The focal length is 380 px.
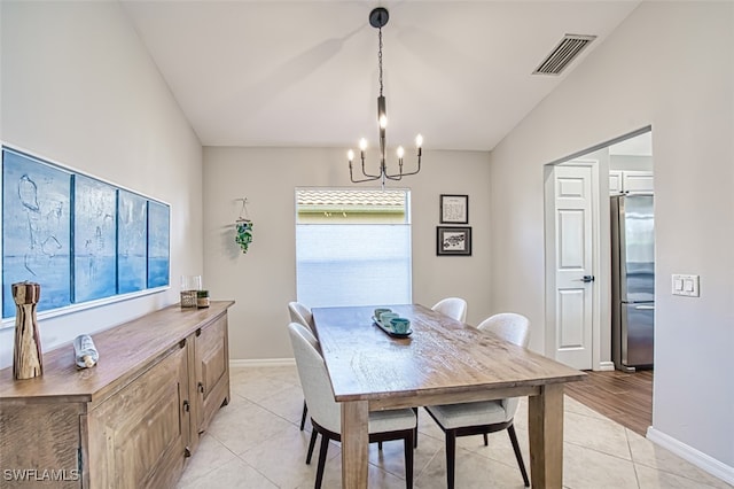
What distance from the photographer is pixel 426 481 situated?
209 centimetres

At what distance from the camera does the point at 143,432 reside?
63.8 inches

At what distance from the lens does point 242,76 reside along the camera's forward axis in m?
3.19

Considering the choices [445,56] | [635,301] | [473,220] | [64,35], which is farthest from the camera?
[473,220]

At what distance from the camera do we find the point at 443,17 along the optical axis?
272 centimetres

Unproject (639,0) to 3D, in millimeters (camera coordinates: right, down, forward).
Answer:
(1836, -1643, 2582)

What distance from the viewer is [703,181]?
2.20 m

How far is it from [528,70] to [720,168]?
1.67 m

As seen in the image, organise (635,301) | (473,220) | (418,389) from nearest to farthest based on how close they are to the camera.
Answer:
(418,389) < (635,301) < (473,220)

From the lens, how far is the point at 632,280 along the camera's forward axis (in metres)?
3.89

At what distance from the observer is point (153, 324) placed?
2.31 metres

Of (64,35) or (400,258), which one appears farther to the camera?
(400,258)

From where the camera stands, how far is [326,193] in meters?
4.46

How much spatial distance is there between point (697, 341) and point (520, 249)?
6.41 ft

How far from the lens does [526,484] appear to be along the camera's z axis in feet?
6.68

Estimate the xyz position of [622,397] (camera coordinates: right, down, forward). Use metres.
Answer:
(2.16, 1.30, 3.25)

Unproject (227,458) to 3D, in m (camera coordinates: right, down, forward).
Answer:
(-0.86, 1.32, 2.36)

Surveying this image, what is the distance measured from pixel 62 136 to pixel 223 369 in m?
1.95

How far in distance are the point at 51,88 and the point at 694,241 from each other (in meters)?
3.47

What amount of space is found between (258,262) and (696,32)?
402cm

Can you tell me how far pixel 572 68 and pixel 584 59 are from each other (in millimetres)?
126

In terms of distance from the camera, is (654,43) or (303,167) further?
(303,167)
